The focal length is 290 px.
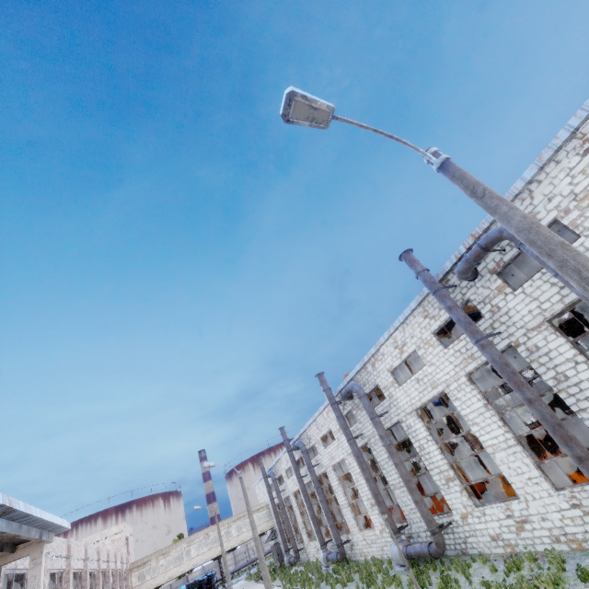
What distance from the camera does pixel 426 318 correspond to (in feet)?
52.4

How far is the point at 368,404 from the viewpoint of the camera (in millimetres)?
19562

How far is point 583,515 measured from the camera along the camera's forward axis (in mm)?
10859

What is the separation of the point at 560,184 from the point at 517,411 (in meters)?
76.1

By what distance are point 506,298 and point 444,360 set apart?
4.51 m

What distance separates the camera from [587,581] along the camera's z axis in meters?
9.21

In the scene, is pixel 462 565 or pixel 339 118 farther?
pixel 462 565

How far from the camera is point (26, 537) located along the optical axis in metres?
9.47

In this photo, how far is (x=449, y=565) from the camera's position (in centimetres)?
1524

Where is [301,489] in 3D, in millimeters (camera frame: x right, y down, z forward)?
(722, 20365, 30812)

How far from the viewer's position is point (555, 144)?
1015 centimetres

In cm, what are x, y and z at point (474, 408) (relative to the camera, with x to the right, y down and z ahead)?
(864, 546, 1415)

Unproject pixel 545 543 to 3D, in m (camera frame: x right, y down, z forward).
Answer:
(10.31, 10.23, 12.10)

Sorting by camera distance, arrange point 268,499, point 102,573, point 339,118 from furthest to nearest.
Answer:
point 268,499, point 102,573, point 339,118

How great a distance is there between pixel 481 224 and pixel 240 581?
204 ft

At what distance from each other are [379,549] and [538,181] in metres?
26.0

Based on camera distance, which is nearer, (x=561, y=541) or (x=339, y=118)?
(x=339, y=118)

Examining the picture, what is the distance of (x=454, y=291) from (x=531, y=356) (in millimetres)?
4068

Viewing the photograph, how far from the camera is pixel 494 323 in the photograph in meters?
12.9

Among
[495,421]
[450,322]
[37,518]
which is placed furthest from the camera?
[450,322]

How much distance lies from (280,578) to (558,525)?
1181 inches

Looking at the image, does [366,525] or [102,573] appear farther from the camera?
[366,525]

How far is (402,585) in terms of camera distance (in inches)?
595
